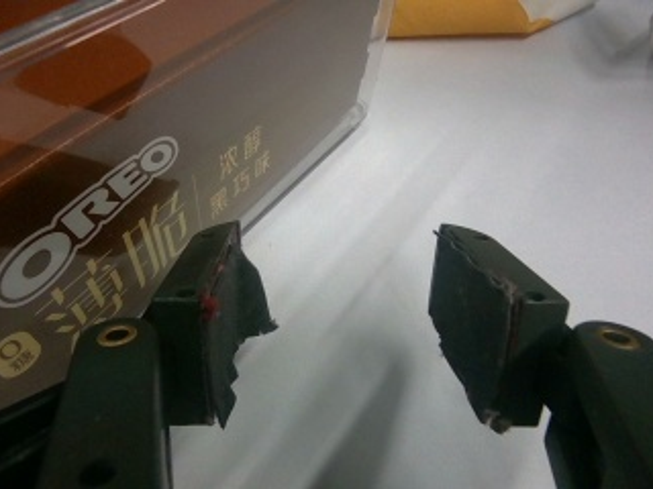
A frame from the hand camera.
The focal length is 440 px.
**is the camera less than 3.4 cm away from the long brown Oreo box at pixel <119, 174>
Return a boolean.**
false

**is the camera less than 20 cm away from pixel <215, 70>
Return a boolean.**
true

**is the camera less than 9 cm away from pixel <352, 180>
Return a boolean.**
false

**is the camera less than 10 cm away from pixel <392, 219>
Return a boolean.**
false

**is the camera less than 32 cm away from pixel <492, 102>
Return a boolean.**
true

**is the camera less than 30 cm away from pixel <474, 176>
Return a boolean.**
true

